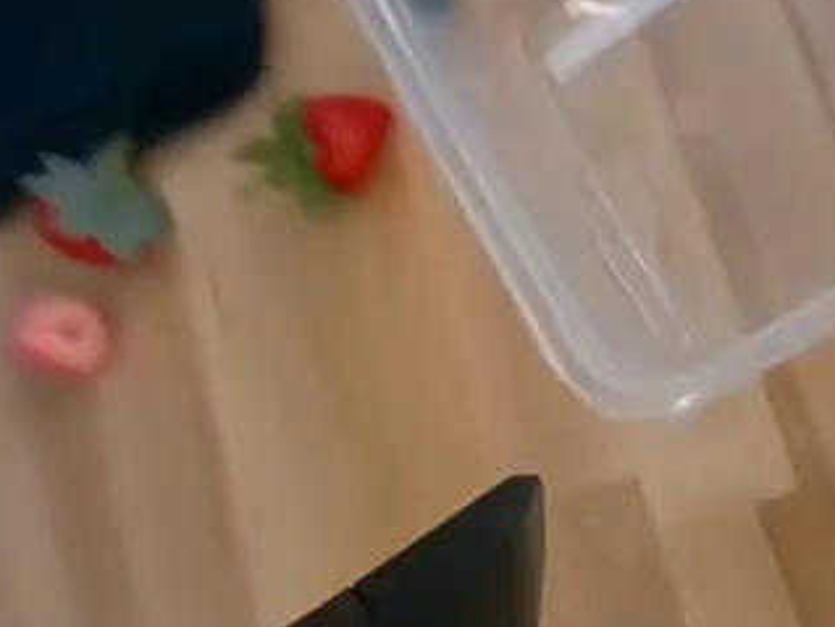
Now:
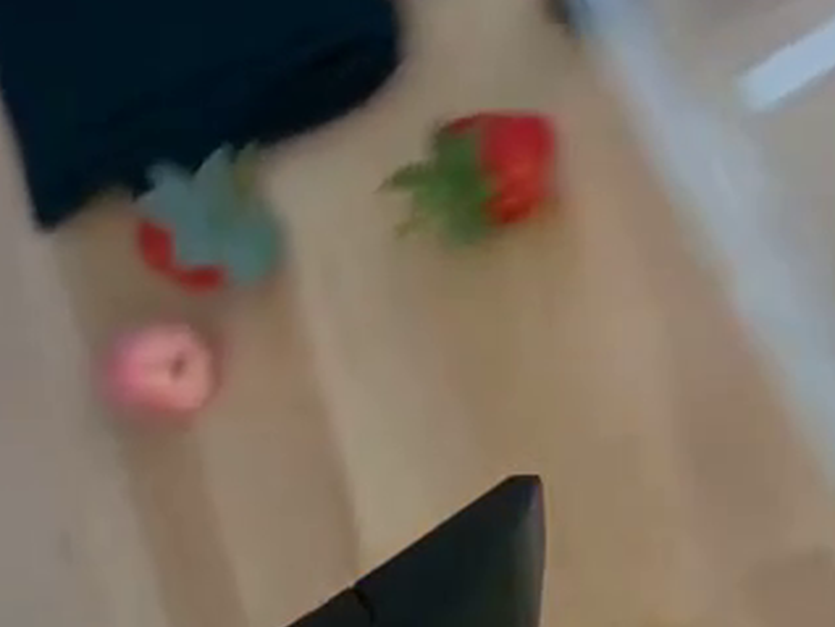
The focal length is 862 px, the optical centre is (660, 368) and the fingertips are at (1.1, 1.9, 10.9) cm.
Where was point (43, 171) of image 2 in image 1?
out of view
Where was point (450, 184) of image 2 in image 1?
[295, 161]
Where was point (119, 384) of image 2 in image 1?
[23, 349]
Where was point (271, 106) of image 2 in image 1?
[155, 102]
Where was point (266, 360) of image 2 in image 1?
[154, 329]
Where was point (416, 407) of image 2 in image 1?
[274, 363]
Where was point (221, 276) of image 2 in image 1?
[114, 252]
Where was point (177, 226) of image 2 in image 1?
[64, 203]
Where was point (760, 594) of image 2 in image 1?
[570, 527]
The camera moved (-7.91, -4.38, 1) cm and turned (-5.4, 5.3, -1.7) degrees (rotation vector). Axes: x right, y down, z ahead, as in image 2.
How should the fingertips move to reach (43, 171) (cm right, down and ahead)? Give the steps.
Same point in image 1: out of view, so can't triangulate
Depth by eye ~ 26.5 cm
Right of the camera ~ -19.2 cm
Down from the camera ~ -6.1 cm
From the fingertips = (right, down, depth) - fingertips = (-19.2, -6.1, 26.5) - (1.1, 1.9, 10.9) = (-20.3, -8.0, 15.6) cm
Between the fingers? no
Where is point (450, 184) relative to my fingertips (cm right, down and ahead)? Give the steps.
Same point in image 1: (295, 161)
Lens distortion: small
Corrected for the turn = (295, 161) rotated by (5.4, -5.3, 1.7) degrees = (192, 48)
Parallax in x = 192 - 450 = -258 px
Pixels from centre = 192 - 660 = -468 px
Depth = (focal length * move right - pixels from centre * move ahead) / parallax = (862 * (-7.91) - (-468) * 1) / (-258) = (-6818.42 - (-468)) / (-258) = -6350.42 / (-258) = 24.6 cm
Right of the camera = (x - centre x) * depth / focal length = (450 - 660) * 24.6 / 862 = -6.0 cm
Down from the camera = (y - centre y) * depth / focal length = (184 - 368) * 24.6 / 862 = -5.3 cm
From the fingertips = (right, down, depth) - fingertips = (-6.0, -5.3, 24.6) - (1.1, 1.9, 10.9) = (-7.1, -7.2, 13.7) cm
Between the fingers? no
